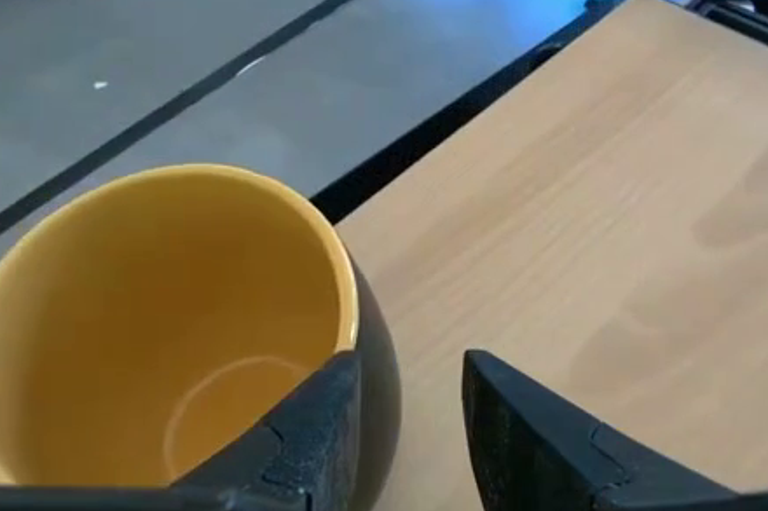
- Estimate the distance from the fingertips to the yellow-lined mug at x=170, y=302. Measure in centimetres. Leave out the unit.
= 8.9
